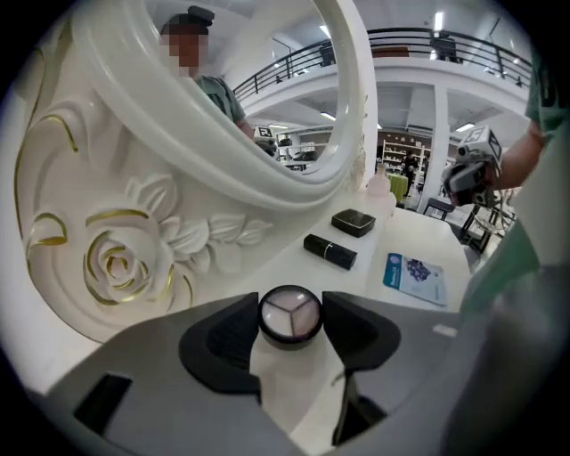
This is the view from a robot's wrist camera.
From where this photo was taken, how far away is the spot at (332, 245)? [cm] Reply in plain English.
Somewhere near 17.5cm.
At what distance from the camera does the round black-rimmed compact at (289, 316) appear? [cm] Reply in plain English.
I'd say 8.3cm.
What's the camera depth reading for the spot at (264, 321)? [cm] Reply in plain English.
Around 8.0cm.
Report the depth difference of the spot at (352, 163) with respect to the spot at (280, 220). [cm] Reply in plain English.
by 12.4cm
